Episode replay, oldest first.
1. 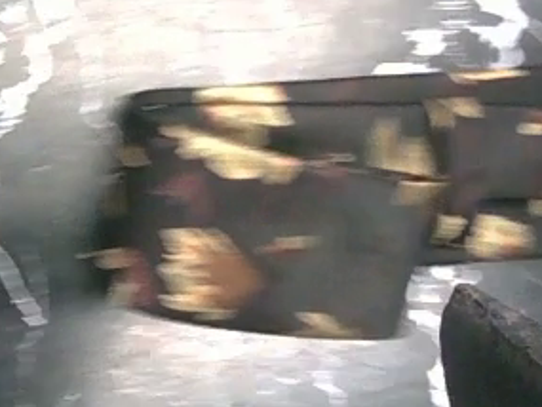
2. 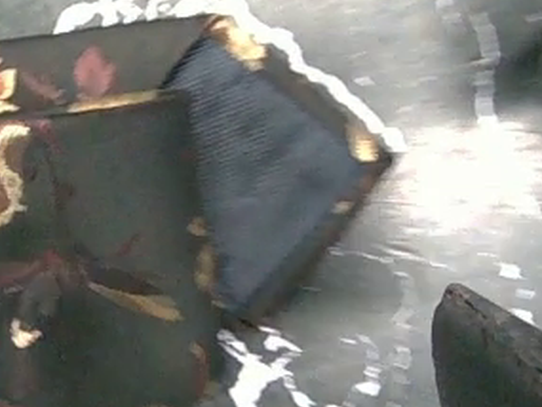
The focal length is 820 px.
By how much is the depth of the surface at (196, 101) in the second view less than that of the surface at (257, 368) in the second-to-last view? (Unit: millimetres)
71
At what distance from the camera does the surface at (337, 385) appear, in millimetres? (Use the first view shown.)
285
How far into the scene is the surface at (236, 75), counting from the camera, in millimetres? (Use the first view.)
269
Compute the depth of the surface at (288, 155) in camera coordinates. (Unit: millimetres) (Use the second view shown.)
211
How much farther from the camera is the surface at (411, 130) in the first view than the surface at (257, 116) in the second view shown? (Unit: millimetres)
72
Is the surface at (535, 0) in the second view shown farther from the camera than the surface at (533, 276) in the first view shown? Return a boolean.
false
